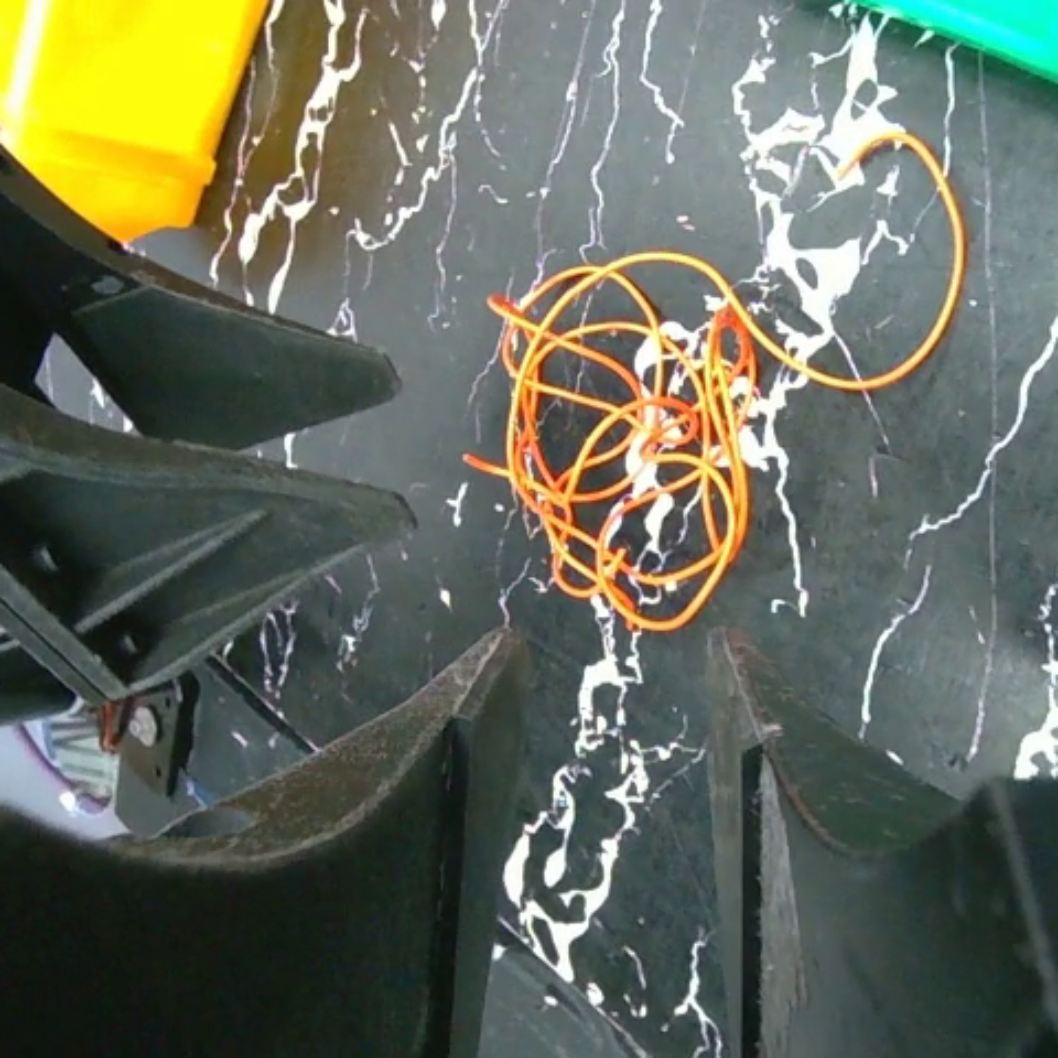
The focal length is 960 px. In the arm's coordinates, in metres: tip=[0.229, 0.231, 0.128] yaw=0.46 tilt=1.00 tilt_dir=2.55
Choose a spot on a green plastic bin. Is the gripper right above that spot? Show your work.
Green plastic bin: pixel (1052, 42)
Where the gripper would land: (898, 590)
Gap right in the picture ≈ 0.045 m
Gap up in the picture ≈ 0.107 m
Picture right, in the arm's axes = (cos(yaw), sin(yaw)) = (cos(0.46), sin(0.46)) = (0.896, 0.444)
Picture up, in the arm's axes = (-sin(yaw), cos(yaw)) = (-0.444, 0.896)
Move = gap right * picture right + gap up * picture up = 0.045 * (0.896, 0.444) + 0.107 * (-0.444, 0.896) = (-0.007, 0.116) m
Goal = tip + move = (0.229, 0.231) + (-0.007, 0.116) = (0.222, 0.347) m
Length of the move = sqrt((-0.007)^2 + 0.116^2) = 0.116 m
Lined up (within 0.02 m)? 0.116 >= 0.02, so no
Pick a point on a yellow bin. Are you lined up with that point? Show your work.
Yellow bin: pixel (104, 78)
Where the gripper would land: (898, 590)
Gap right in the picture ≈ -0.277 m
Gap up in the picture ≈ 0.177 m
Picture right, in the arm's axes = (cos(yaw), sin(yaw)) = (cos(0.46), sin(0.46)) = (0.896, 0.444)
Picture up, in the arm's axes = (-sin(yaw), cos(yaw)) = (-0.444, 0.896)
Move = gap right * picture right + gap up * picture up = -0.277 * (0.896, 0.444) + 0.177 * (-0.444, 0.896) = (-0.327, 0.036) m
Goal = tip + move = (0.229, 0.231) + (-0.327, 0.036) = (-0.098, 0.267) m
Length of the move = sqrt((-0.327)^2 + 0.036^2) = 0.329 m
Lined up (within 0.02 m)? 0.329 >= 0.02, so no
